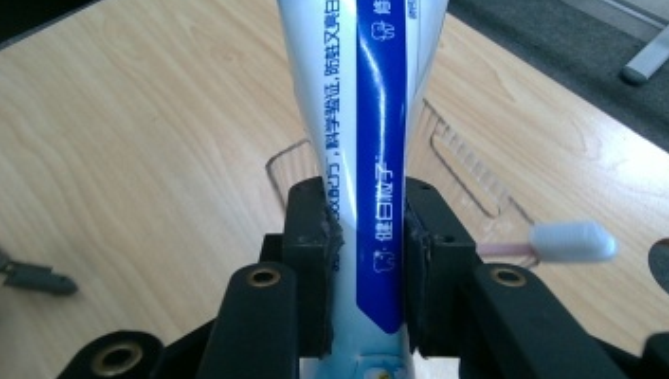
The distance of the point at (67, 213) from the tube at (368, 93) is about 31.5 cm.
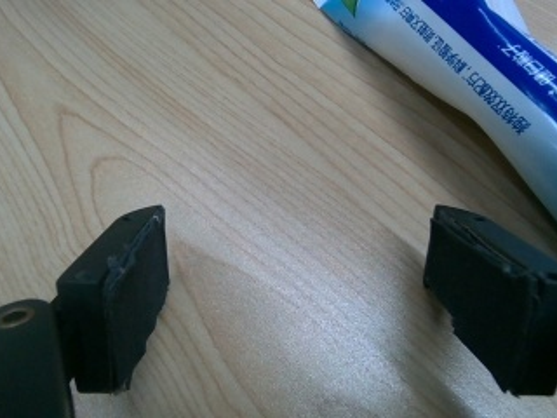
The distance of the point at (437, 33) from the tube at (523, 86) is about 3.2 cm.
